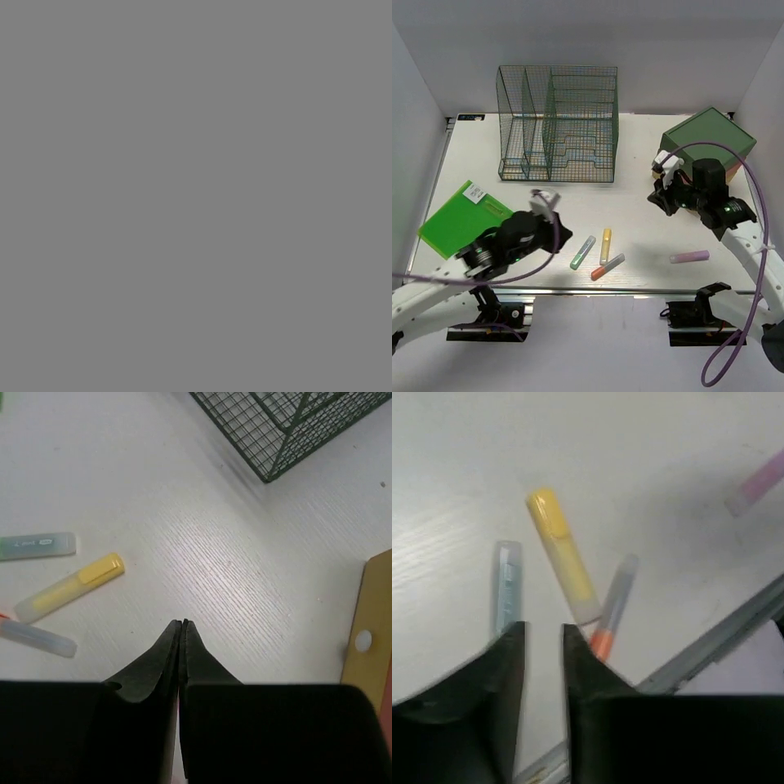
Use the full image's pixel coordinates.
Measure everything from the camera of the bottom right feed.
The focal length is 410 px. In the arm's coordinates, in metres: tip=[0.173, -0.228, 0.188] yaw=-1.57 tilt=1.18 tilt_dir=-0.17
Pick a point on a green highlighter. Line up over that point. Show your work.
Green highlighter: pixel (506, 587)
Spot straight below the gripper: (465, 664)
Error right in the picture ≈ 0.025 m
Error up in the picture ≈ 0.058 m
Picture right, in the arm's axes = (cos(yaw), sin(yaw)) = (cos(-1.57), sin(-1.57)) = (0.001, -1.000)
Picture up, in the arm's axes = (-sin(yaw), cos(yaw)) = (1.000, 0.001)
Move = error right × picture right + error up × picture up = 0.025 × (0.001, -1.000) + 0.058 × (1.000, 0.001) = (0.058, -0.025) m
Target = tip + move = (0.173, -0.228) + (0.058, -0.025) = (0.231, -0.253) m
Length of the move = √(0.058² + (-0.025)²) = 0.063 m
Lined up before the move (within 0.02 m)? 0.063 ≥ 0.02, so no
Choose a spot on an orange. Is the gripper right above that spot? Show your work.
Orange: pixel (613, 609)
Spot straight below the gripper: (465, 664)
Error right in the picture ≈ 0.116 m
Error up in the picture ≈ 0.048 m
Picture right, in the arm's axes = (cos(yaw), sin(yaw)) = (cos(-1.57), sin(-1.57)) = (0.001, -1.000)
Picture up, in the arm's axes = (-sin(yaw), cos(yaw)) = (1.000, 0.001)
Move = error right × picture right + error up × picture up = 0.116 × (0.001, -1.000) + 0.048 × (1.000, 0.001) = (0.048, -0.116) m
Target = tip + move = (0.173, -0.228) + (0.048, -0.116) = (0.221, -0.344) m
Length of the move = √(0.048² + (-0.116)²) = 0.126 m
Lined up (within 0.02 m)? 0.126 ≥ 0.02, so no
